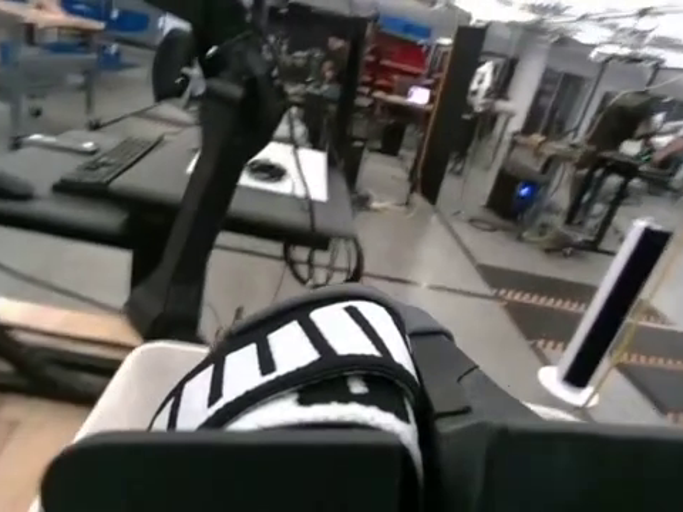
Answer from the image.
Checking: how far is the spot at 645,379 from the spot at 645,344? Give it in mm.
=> Around 449 mm.
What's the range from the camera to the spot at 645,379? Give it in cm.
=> The camera is 261.6 cm from the spot at 645,379.
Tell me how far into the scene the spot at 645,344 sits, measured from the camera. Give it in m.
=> Close to 2.978 m.
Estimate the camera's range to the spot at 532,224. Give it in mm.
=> Estimated at 4561 mm.
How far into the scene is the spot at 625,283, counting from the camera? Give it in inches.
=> Roughly 81.3 in.
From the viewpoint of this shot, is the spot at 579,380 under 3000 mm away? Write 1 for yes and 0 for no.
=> 1
